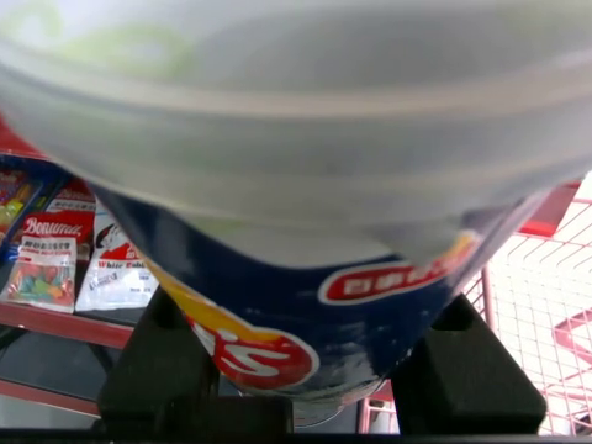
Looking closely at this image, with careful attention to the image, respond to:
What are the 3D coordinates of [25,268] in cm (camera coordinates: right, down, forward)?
(-44.8, 7.7, 64.4)

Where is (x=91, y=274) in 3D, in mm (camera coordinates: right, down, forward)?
(-332, 85, 642)

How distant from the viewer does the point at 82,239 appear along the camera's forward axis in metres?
0.661

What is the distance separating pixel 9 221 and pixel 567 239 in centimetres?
90.3

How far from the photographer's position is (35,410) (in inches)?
37.82

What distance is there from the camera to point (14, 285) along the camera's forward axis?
63.7 centimetres

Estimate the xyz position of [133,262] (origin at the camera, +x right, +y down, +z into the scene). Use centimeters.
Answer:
(-26.4, 6.5, 64.7)

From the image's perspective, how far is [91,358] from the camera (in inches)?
39.29

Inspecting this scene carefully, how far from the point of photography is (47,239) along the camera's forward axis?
65.9 centimetres

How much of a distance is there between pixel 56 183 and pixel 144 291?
1.049 ft

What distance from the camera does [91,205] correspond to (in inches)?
27.87

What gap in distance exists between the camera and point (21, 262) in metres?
0.647

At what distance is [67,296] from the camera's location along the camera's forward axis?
63.4 cm

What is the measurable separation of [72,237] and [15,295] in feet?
0.418

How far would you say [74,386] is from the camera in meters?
0.965
